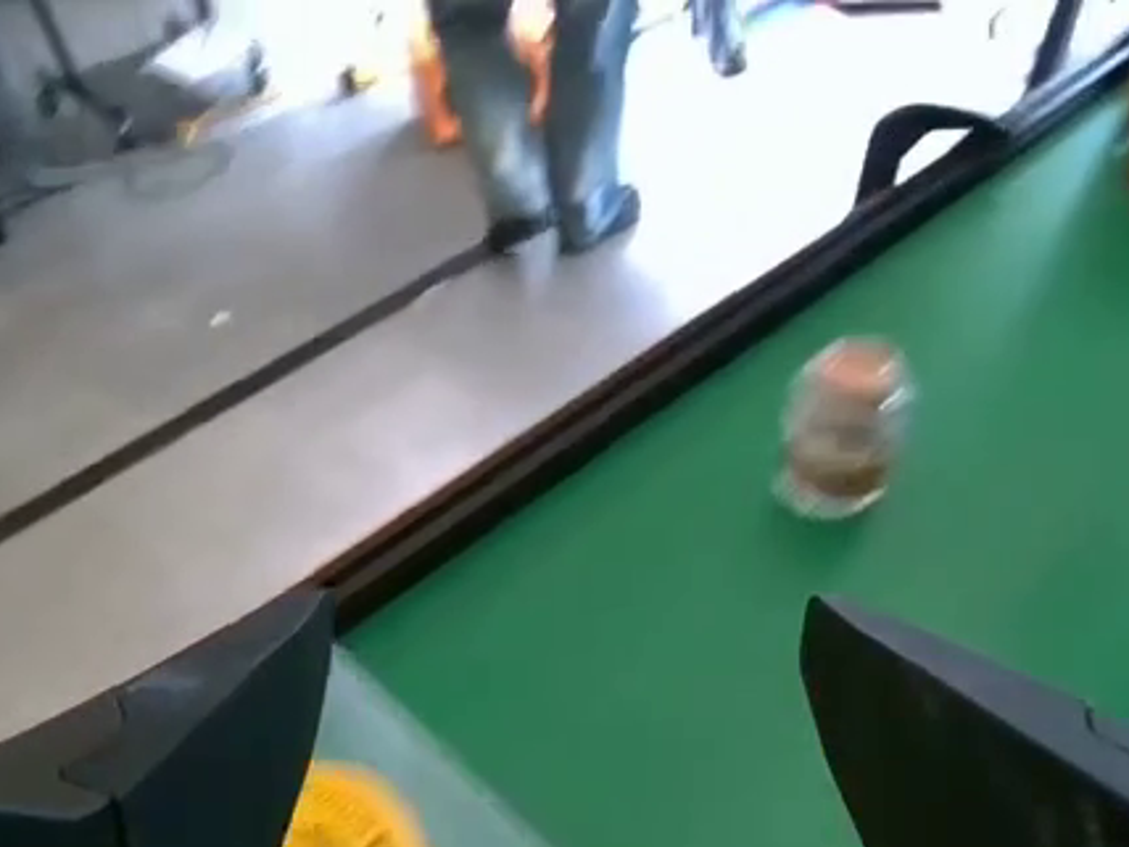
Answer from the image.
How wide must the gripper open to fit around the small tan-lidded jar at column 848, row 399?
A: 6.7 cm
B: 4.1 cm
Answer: B: 4.1 cm
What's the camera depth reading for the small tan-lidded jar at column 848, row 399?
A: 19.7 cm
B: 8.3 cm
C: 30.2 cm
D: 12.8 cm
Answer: C: 30.2 cm
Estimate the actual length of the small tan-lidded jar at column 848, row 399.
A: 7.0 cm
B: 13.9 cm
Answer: A: 7.0 cm
